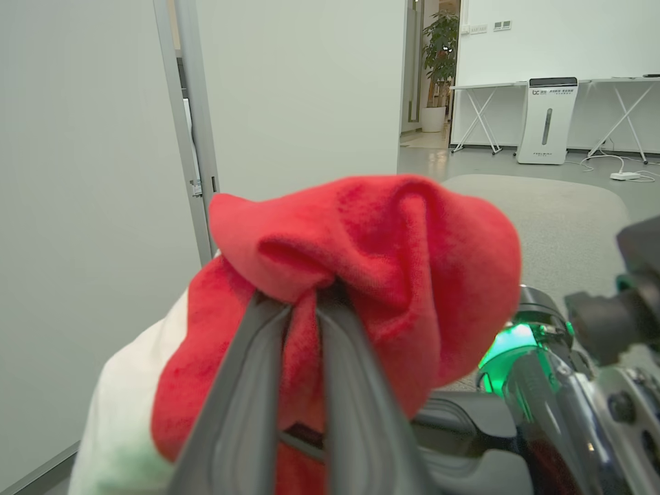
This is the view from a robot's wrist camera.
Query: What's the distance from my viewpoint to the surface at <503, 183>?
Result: 115.3 cm
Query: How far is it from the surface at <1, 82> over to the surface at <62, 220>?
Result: 21.2 cm
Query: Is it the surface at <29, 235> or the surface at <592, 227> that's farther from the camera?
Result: the surface at <592, 227>
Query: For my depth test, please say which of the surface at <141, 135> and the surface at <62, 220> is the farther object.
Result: the surface at <141, 135>
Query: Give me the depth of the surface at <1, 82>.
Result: 39.2 cm
